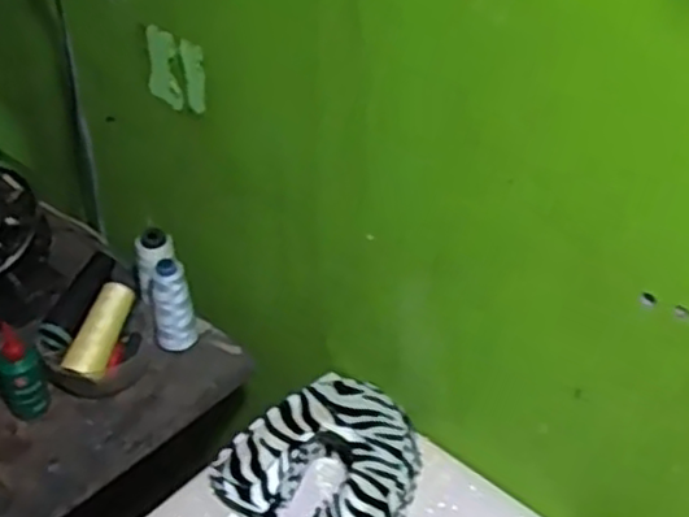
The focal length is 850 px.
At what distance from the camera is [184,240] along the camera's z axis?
42.98 inches

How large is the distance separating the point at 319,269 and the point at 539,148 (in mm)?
324

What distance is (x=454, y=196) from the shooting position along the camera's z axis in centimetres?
69.6

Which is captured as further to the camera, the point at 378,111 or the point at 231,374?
the point at 231,374

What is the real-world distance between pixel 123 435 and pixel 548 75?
0.574 m

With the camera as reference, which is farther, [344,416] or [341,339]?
[341,339]

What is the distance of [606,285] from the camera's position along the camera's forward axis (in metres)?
0.633

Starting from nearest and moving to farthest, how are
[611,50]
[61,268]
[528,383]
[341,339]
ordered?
[611,50] < [528,383] < [341,339] < [61,268]

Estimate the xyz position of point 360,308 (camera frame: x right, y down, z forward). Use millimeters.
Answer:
(15, 50, 846)

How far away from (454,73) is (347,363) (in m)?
0.369

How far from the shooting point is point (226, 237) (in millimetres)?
1023

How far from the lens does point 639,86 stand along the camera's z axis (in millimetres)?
536

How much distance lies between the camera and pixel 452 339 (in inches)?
31.20

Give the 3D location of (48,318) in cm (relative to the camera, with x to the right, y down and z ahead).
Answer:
(-32.4, 6.6, 92.3)

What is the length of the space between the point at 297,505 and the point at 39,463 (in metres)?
0.266

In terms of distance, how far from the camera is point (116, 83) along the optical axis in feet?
3.317

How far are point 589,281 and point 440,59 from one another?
19.9 cm

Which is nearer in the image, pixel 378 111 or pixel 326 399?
pixel 378 111

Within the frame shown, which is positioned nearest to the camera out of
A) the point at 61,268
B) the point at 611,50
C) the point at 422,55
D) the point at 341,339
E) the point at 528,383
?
the point at 611,50

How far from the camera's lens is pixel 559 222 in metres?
0.630

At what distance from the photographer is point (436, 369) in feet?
2.706

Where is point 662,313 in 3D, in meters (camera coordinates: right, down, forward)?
(0.223, 0.039, 0.609)

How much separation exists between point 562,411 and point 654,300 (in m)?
0.175
